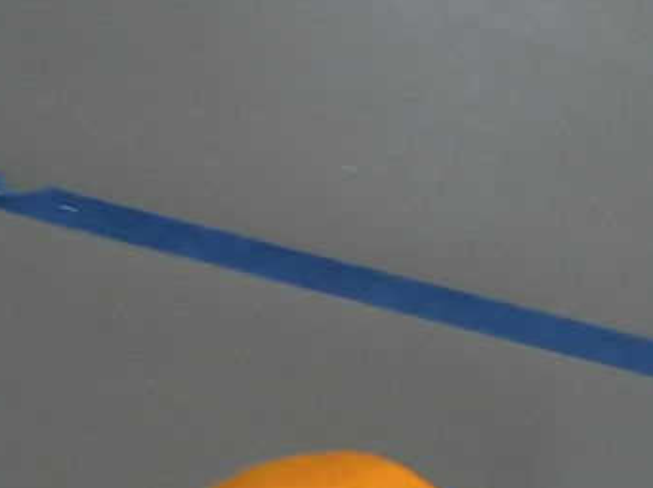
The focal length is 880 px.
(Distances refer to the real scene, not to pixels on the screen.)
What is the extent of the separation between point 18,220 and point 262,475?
0.373 ft

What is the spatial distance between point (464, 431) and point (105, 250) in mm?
109

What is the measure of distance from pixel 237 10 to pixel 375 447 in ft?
0.42

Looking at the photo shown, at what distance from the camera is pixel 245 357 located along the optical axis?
237 millimetres

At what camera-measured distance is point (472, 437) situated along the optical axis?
24.2cm

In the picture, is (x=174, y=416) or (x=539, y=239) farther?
(x=539, y=239)

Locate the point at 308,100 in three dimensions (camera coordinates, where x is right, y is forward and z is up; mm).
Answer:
(-5, 250, 41)

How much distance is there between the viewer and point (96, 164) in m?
0.24

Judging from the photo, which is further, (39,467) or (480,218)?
(480,218)

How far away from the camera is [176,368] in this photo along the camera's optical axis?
234 mm

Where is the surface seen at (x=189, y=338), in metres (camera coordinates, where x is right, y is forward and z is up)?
(-0.037, 0.236, -0.026)

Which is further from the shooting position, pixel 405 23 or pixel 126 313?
pixel 405 23

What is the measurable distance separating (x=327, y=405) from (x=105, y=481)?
6.2cm

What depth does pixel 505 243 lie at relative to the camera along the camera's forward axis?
25.1 cm

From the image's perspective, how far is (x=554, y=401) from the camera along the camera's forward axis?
0.25 m

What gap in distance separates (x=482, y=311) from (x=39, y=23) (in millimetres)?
148

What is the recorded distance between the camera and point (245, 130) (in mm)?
247

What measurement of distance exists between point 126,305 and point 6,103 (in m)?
0.07

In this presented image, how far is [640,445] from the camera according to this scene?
24.8 centimetres

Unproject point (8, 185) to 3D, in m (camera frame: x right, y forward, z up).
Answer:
(-0.087, 0.235, 0.016)

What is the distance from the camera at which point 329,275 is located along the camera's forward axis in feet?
0.80
